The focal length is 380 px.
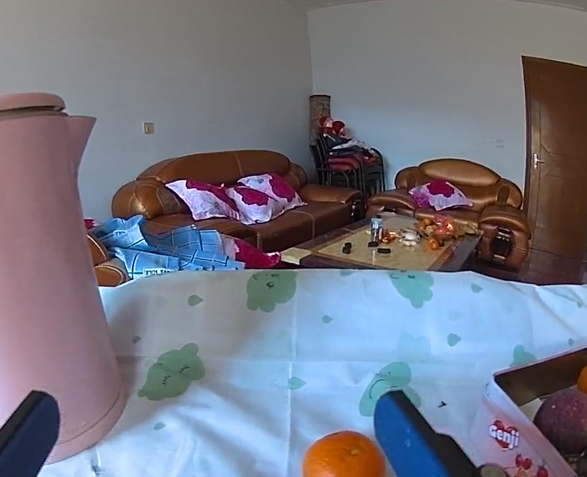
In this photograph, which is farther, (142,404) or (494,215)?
(494,215)

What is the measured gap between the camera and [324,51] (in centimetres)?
444.7

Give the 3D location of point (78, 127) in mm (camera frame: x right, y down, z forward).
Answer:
(-131, -75, 205)

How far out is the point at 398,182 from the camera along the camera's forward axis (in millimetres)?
3933

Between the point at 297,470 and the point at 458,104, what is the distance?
4407mm

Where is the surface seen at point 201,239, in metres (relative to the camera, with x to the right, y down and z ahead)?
(-0.367, 0.002, 1.500)

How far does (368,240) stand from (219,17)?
2.67 meters

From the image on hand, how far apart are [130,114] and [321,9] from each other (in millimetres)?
3160

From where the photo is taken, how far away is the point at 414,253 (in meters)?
1.77

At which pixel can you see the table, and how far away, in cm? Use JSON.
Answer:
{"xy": [289, 332], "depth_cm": 31.5}

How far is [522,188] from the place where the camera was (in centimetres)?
364.2

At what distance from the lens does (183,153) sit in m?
2.99

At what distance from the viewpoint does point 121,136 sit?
97.88 inches

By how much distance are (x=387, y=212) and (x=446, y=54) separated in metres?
2.18

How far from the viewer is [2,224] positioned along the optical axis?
0.523 feet

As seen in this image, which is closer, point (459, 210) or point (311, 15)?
point (459, 210)

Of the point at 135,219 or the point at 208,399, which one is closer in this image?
the point at 208,399

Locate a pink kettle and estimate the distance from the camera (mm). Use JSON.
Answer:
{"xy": [3, 264], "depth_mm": 162}

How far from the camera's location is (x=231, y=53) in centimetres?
336.4
